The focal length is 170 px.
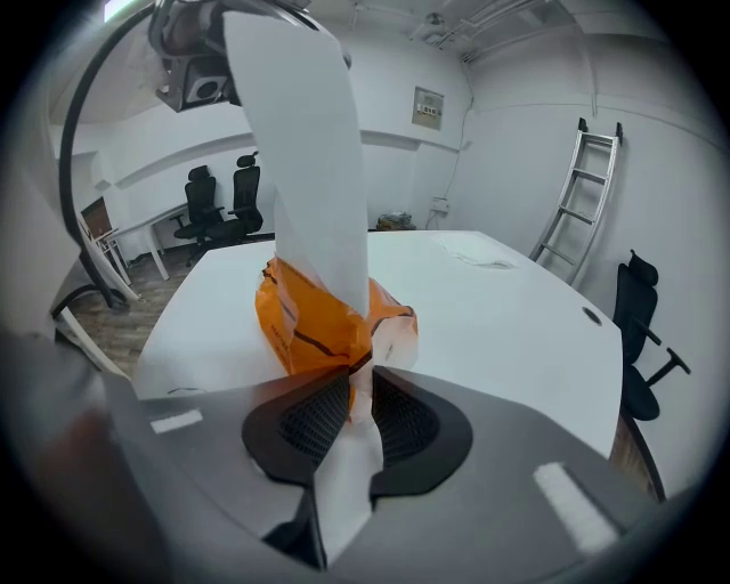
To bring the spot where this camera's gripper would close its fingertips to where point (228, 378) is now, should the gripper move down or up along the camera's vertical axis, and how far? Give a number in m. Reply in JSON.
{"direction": "down", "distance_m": 0.033}

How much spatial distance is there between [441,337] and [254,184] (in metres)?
2.158

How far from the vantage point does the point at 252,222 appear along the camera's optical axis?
1777mm

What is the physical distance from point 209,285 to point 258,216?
2031 mm

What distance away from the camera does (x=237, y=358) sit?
0.139m

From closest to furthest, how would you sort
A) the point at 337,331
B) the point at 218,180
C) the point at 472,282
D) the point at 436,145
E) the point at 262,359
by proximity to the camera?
1. the point at 337,331
2. the point at 262,359
3. the point at 472,282
4. the point at 218,180
5. the point at 436,145

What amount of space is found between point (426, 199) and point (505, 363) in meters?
2.623

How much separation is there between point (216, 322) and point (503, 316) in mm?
382

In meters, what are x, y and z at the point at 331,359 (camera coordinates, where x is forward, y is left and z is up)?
(0.102, 0.022, -0.047)

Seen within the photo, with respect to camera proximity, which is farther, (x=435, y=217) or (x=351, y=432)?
(x=435, y=217)

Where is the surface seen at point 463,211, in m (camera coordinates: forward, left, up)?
(2.106, -1.354, 1.017)

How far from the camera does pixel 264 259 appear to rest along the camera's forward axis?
29.5cm

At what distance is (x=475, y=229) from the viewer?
6.516 ft

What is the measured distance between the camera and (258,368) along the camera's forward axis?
0.441ft

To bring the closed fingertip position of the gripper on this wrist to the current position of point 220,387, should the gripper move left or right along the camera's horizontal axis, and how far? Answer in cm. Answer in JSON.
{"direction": "left", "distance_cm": 12.3}

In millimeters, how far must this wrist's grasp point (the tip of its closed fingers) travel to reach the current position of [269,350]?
100

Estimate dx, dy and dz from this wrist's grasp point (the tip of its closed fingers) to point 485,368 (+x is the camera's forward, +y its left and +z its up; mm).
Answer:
(37, -127, -33)

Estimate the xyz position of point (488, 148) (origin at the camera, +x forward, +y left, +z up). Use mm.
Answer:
(1483, -1477, 1640)

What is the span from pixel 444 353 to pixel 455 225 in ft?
8.697

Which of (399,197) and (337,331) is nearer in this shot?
(337,331)

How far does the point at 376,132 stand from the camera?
1.695 meters

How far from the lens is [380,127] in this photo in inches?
63.64

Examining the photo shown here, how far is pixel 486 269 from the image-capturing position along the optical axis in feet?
1.040

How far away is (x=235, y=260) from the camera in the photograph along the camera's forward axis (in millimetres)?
288

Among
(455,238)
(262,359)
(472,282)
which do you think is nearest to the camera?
(262,359)

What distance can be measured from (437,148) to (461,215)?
97.7 cm
